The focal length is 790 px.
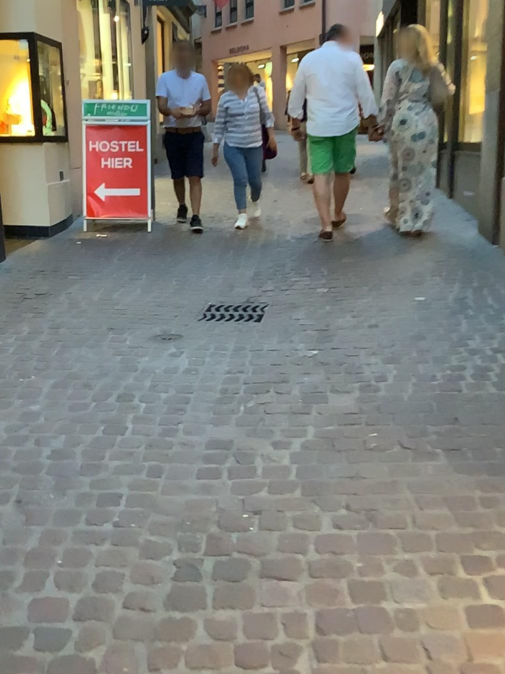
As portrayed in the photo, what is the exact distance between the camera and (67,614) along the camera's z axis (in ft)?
6.57

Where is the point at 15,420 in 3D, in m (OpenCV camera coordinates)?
(-0.94, 0.33, 3.12)

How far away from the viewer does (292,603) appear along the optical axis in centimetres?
203

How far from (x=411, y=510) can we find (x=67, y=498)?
1.08 m

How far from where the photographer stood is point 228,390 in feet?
11.3

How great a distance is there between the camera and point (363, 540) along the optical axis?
2296mm

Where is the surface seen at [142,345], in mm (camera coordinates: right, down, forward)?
(-566, 44, 4071)

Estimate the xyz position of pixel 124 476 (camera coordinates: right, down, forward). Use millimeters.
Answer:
(-437, 473, 2712)

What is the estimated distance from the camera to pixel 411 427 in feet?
9.89

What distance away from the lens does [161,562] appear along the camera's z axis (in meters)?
2.23

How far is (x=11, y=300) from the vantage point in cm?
488

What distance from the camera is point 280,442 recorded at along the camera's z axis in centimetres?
295

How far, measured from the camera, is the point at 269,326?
4360 millimetres

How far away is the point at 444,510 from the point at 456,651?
24.9 inches
